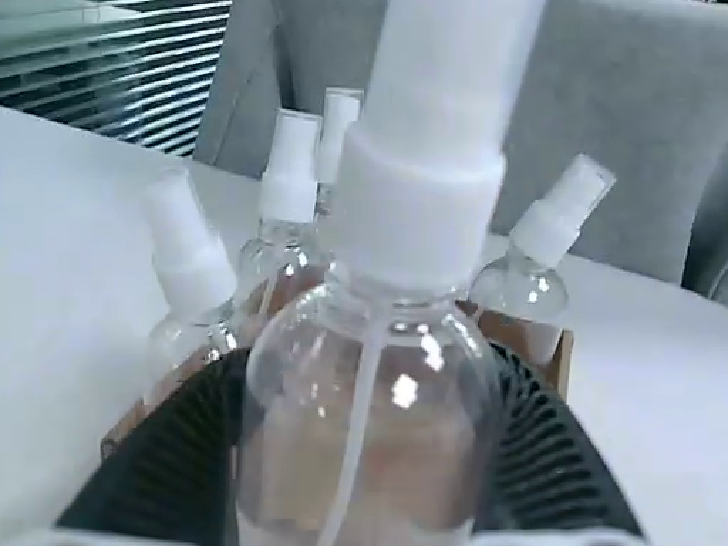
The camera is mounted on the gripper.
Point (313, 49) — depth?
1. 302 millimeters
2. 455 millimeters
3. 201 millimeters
2
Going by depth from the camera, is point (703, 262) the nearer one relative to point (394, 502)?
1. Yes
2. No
2
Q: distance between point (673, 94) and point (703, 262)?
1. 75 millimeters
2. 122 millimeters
2
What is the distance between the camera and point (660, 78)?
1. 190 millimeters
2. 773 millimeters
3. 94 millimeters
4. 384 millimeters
4
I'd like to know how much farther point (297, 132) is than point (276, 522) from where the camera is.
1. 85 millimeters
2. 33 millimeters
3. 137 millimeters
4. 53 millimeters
3
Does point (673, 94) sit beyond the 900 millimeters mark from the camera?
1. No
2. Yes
1
